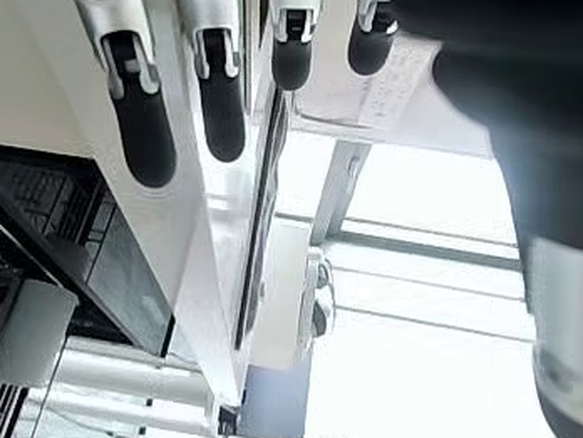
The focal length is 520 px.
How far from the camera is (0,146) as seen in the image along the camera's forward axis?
0.32 m

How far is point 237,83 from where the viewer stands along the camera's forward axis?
16.7 centimetres

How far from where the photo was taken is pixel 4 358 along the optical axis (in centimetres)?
57.4

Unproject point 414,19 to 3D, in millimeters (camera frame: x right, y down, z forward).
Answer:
(15, -24, 61)

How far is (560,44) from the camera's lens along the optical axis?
0.05 meters

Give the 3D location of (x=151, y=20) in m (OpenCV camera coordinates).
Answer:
(-0.035, -0.050, 0.129)

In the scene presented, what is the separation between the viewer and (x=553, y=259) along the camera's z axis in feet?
0.24

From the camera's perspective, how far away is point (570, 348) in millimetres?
88

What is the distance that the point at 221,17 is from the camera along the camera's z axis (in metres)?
0.14

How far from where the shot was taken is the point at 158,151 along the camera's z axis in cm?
15.4

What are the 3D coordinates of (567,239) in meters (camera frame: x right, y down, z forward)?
(0.036, 0.003, 0.069)

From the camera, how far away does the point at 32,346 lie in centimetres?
59.6
